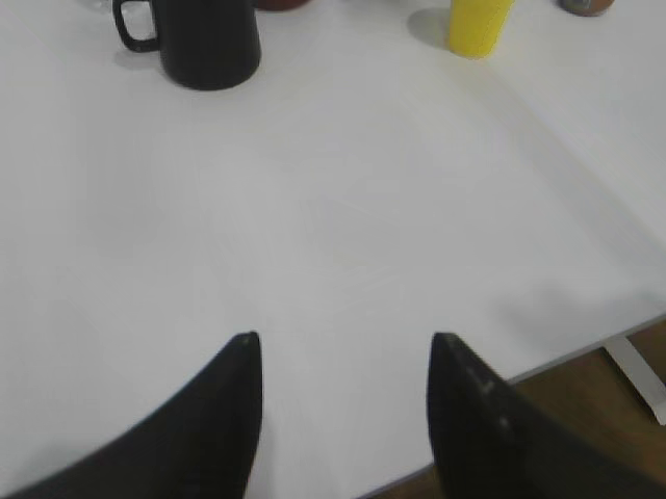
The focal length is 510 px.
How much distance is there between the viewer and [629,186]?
0.39 m

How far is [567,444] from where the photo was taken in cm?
7.4

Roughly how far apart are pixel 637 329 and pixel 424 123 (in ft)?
0.71

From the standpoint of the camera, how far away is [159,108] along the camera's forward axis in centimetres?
43.9

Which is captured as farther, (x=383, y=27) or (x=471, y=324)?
(x=383, y=27)

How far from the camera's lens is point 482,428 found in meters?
0.08

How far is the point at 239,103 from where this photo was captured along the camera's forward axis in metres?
0.45

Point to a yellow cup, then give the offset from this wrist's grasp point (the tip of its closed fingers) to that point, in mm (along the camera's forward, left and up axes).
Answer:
[479,27], offset (340, -128, 214)

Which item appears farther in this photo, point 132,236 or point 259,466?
point 132,236

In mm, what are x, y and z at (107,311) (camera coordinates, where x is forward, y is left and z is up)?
(316, 138, -49)

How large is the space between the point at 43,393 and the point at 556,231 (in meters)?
0.34

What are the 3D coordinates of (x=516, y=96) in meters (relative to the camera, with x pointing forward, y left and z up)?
(0.453, -0.162, 0.120)

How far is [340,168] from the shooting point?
0.40m

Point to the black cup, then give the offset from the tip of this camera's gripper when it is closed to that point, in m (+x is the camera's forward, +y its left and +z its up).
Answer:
[209,43], offset (0.303, 0.104, 0.187)

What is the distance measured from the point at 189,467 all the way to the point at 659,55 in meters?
0.58

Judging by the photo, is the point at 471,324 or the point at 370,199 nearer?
the point at 471,324

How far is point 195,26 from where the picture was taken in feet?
1.35

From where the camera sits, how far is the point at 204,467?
74 millimetres

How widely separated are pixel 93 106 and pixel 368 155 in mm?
240
